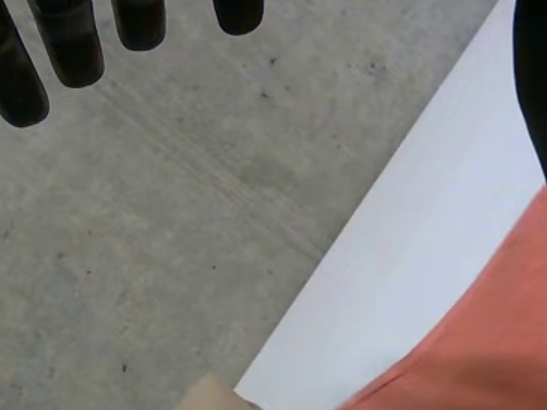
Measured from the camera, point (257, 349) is 586mm away.
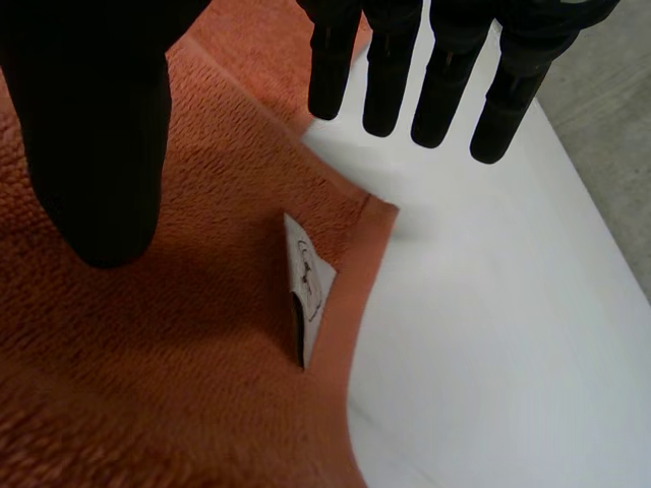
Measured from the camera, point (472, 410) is 188mm away.
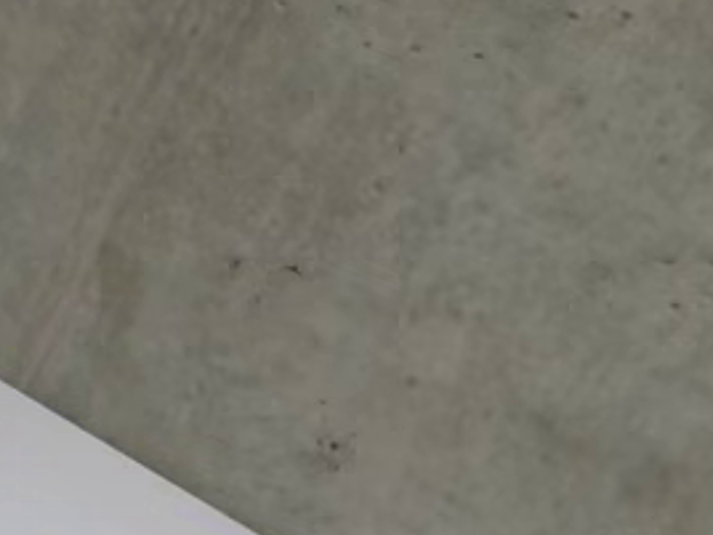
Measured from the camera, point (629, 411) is 646mm away.
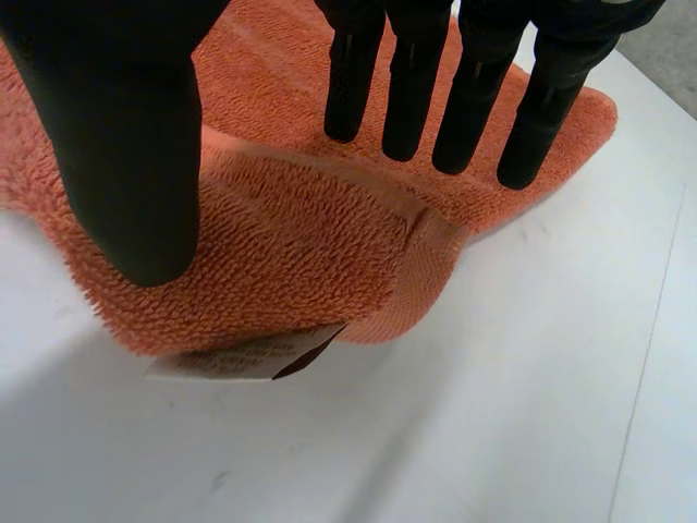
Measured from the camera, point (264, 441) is 140mm away.
